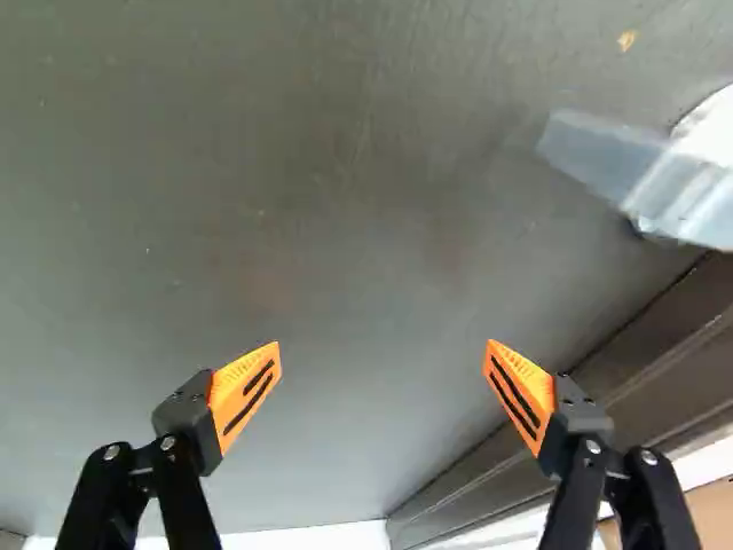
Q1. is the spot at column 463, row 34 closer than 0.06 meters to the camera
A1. No

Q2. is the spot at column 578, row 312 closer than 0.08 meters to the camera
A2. No

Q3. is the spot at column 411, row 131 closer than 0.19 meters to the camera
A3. Yes

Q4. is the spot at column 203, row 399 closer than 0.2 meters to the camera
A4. Yes

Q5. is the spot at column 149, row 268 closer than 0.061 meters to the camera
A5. No

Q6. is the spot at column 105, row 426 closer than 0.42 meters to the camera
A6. Yes

